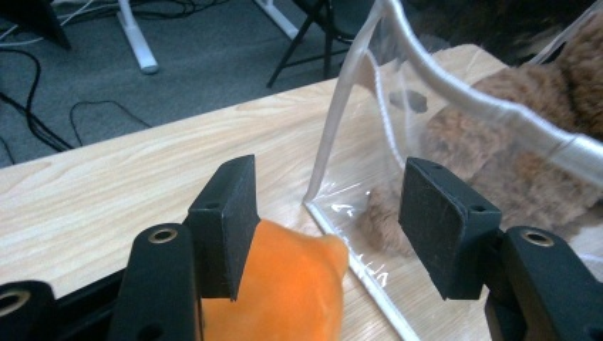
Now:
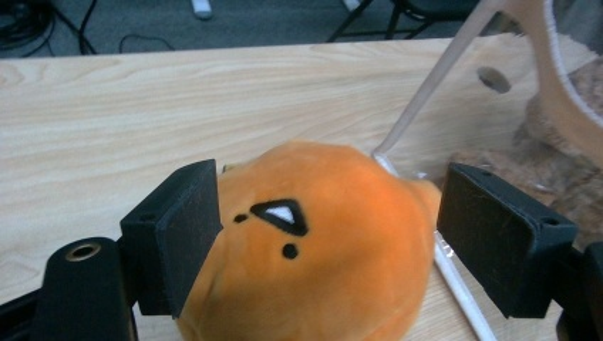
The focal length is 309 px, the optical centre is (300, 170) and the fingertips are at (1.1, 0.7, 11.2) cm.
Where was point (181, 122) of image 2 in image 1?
[117, 212]
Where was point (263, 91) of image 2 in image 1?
[195, 162]
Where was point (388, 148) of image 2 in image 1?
[316, 192]
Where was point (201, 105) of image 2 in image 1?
[135, 190]
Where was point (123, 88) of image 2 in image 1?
[56, 190]
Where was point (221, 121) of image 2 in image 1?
[156, 201]
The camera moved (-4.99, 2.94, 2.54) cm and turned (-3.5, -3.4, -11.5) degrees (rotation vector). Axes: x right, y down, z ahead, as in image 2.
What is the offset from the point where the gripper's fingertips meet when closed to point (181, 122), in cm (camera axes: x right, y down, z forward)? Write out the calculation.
In image 1: (117, 212)
Lens distortion: small
Corrected for the turn = (117, 212) rotated by (3.5, 3.4, 11.5) degrees = (139, 158)
Disparity in x = 139 − 181 = -42 px
Pixels from centre = 139 − 300 = -161 px
Depth = (focal length × move right − pixels from centre × move ahead) / disparity = (309 × (-4.99) − (-161) × 2.54) / (-42) = (-1541.91 − (-408.94)) / (-42) = -1132.97 / (-42) = 27.0 cm
Right of the camera = (x − centre x) × depth / focal length = (181 − 300) × 27.0 / 309 = -10.4 cm
Down from the camera = (y − centre y) × depth / focal length = (122 − 170) × 27.0 / 309 = -4.2 cm
Offset = (right, down, depth) − fingertips = (-10.4, -4.2, 27.0) − (1.1, 0.7, 11.2) = (-11.5, -4.9, 15.8) cm
Would closing now pinch that exact spot? no
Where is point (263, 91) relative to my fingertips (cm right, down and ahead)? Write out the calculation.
In image 1: (195, 162)
Lens distortion: small
Corrected for the turn = (195, 162) rotated by (3.5, 3.4, 11.5) degrees = (220, 125)
Disparity in x = 220 − 263 = -43 px
Pixels from centre = 220 − 300 = -80 px
Depth = (focal length × move right − pixels from centre × move ahead) / disparity = (309 × (-4.99) − (-80) × 2.54) / (-43) = (-1541.91 − (-203.2)) / (-43) = -1338.71 / (-43) = 31.1 cm
Right of the camera = (x − centre x) × depth / focal length = (263 − 300) × 31.1 / 309 = -3.7 cm
Down from the camera = (y − centre y) × depth / focal length = (91 − 170) × 31.1 / 309 = -8.0 cm
Offset = (right, down, depth) − fingertips = (-3.7, -8.0, 31.1) − (1.1, 0.7, 11.2) = (-4.8, -8.7, 19.9) cm
Would closing now pinch that exact spot? no
